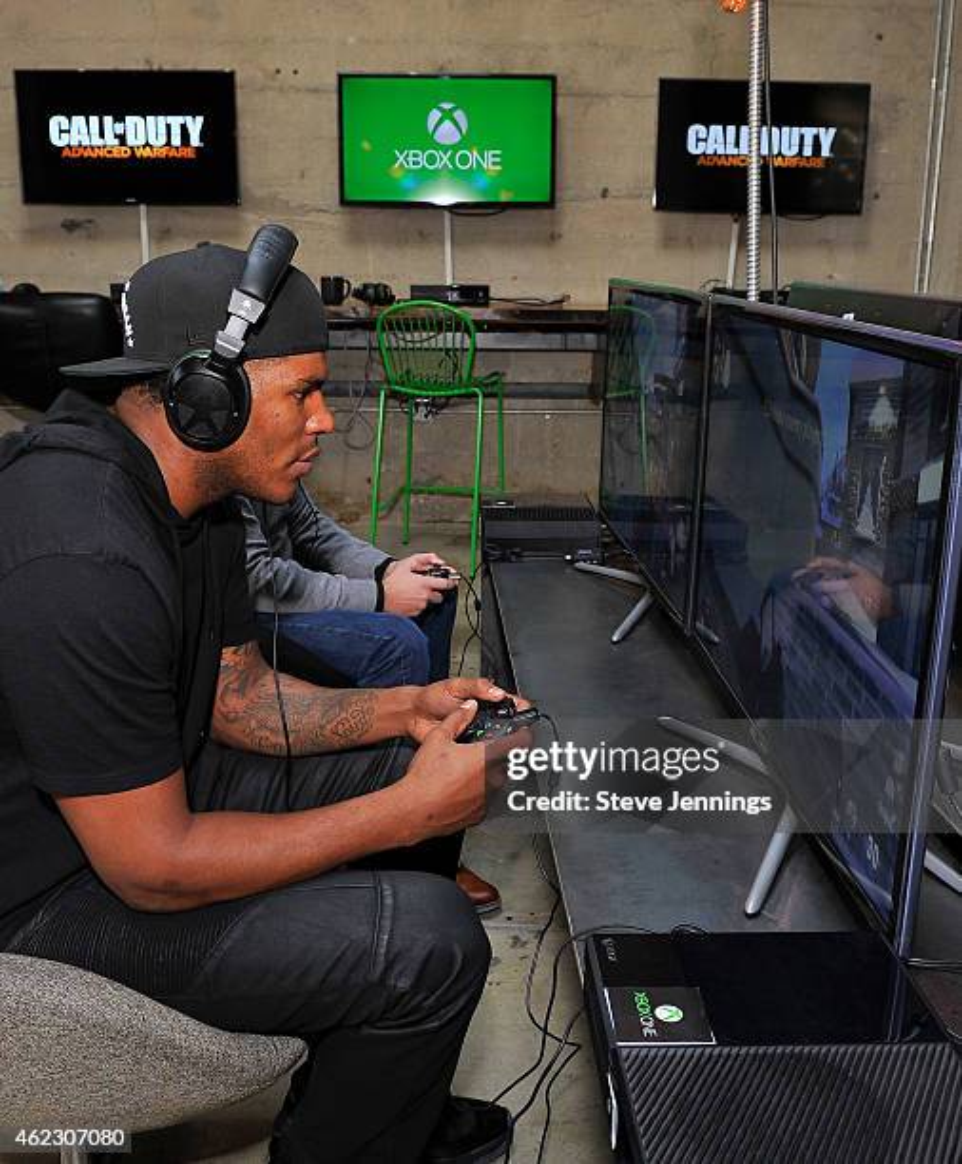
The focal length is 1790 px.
**Could you estimate how far the black baseball cap is from the camera?**
174cm

**Determine the physical width of the headphone ear cup.**
8cm

**nearer the camera? the black headphones or the flat screen monitor on stand at (653, 440)**
The black headphones

**Measure the black headphones for me, longest side.**
23cm

**Length of the black baseball cap?**
26cm

**So how far away from us is the monitor stand at (782, 822) in this picture?**
196cm

